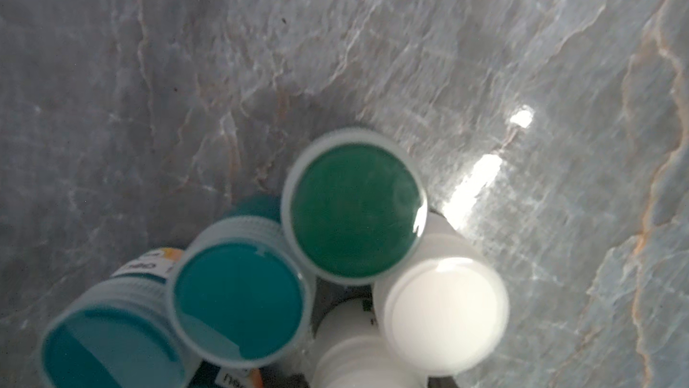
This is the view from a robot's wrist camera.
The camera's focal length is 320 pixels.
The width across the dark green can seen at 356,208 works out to 3 centimetres.
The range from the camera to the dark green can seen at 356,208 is 7 centimetres.
